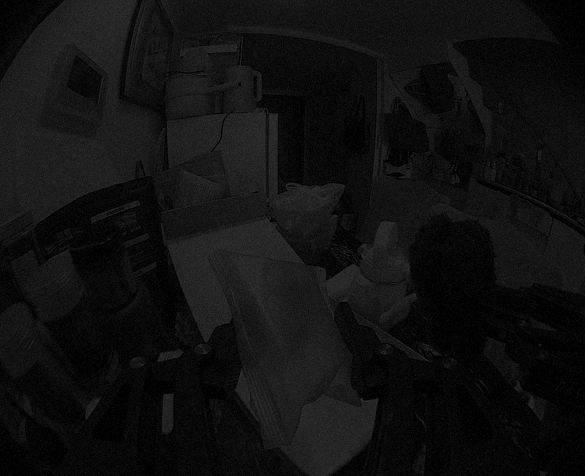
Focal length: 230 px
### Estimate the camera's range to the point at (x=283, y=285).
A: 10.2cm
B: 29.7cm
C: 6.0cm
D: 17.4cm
A: 10.2cm

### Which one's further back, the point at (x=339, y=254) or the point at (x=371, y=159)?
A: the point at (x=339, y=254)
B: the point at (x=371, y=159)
B: the point at (x=371, y=159)

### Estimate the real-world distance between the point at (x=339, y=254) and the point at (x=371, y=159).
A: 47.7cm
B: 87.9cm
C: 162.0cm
C: 162.0cm

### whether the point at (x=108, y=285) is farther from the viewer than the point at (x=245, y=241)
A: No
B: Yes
A: No

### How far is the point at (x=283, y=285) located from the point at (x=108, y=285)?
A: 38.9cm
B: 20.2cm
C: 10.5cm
B: 20.2cm

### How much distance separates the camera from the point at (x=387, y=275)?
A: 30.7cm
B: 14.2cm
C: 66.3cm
A: 30.7cm

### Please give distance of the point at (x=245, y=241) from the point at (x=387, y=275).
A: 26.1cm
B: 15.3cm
A: 26.1cm

